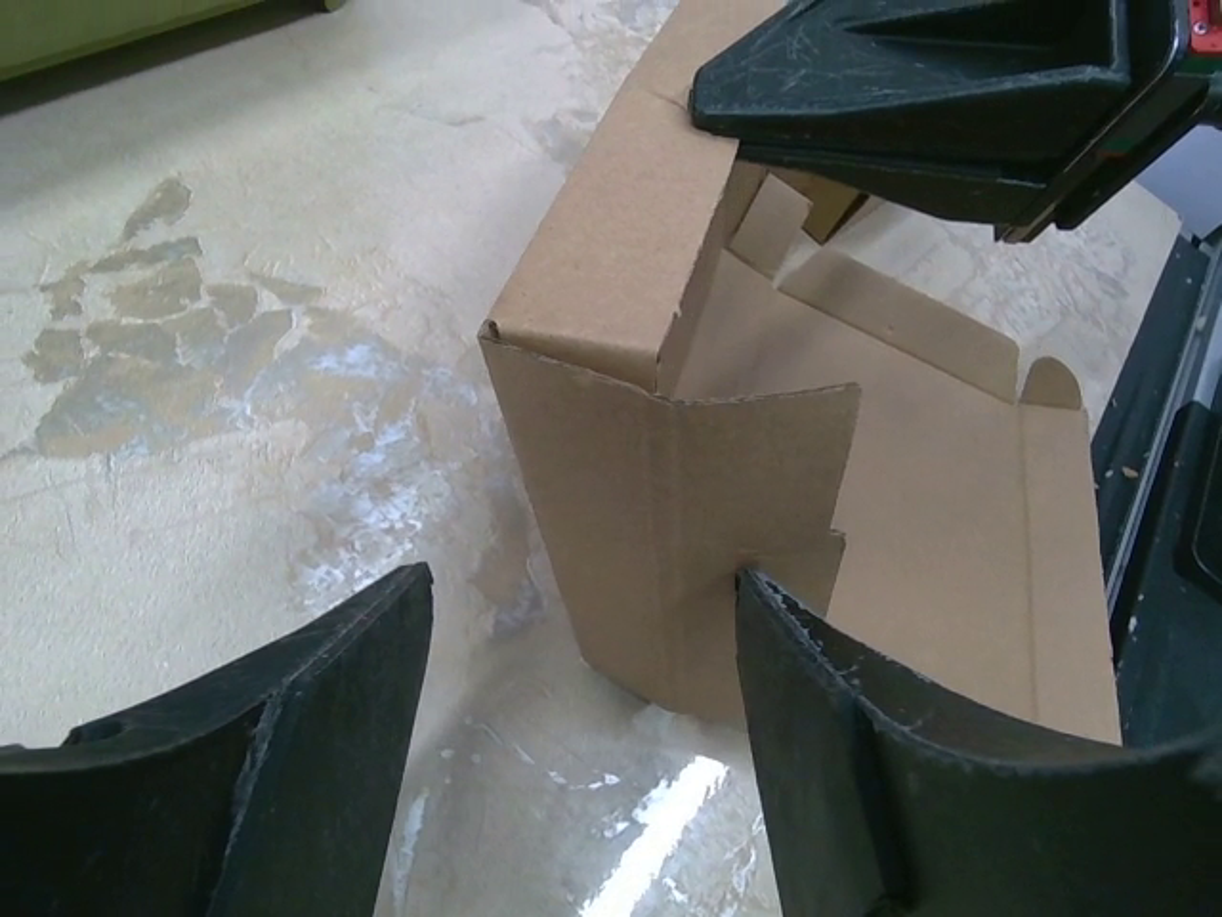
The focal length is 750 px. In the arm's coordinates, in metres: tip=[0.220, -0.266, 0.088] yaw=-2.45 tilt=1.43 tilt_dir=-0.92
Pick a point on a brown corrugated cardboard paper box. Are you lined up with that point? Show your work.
Brown corrugated cardboard paper box: at (718, 411)
Going straight down, the gripper lands at: (516, 698)
Error right in the picture ~ 0.010 m
Error up in the picture ~ 0.011 m
Picture right, in the arm's axes = (cos(yaw), sin(yaw)) = (cos(-2.45), sin(-2.45)) = (-0.770, -0.638)
Picture up, in the arm's axes = (-sin(yaw), cos(yaw)) = (0.638, -0.770)
Move = error right * picture right + error up * picture up = 0.010 * (-0.770, -0.638) + 0.011 * (0.638, -0.770) = (-0.001, -0.015) m
Goal = tip + move = (0.220, -0.266) + (-0.001, -0.015) = (0.219, -0.281) m
Distance to move = sqrt((-0.001)**2 + (-0.015)**2) = 0.015 m
Lined up (within 0.02 m)? 0.015 < 0.02, so yes
